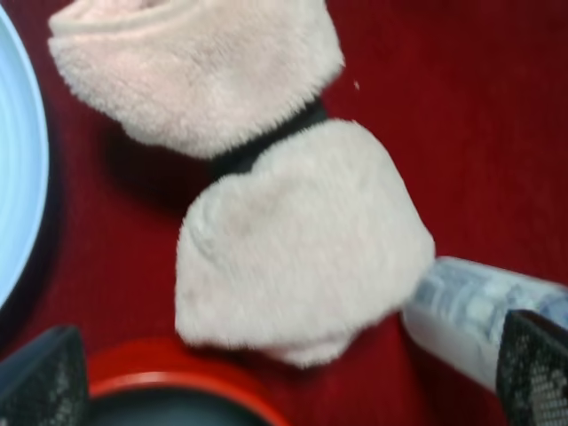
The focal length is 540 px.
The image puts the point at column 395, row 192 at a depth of 9 in.
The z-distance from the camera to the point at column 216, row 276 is 8 in.
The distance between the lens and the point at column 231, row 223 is 8 in.
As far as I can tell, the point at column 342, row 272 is 8 in from the camera.
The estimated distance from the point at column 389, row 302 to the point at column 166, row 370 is 4 in.
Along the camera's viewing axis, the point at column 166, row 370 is 8 in out.
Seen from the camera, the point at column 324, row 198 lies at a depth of 8 in.
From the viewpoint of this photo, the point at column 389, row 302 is 8 in away.
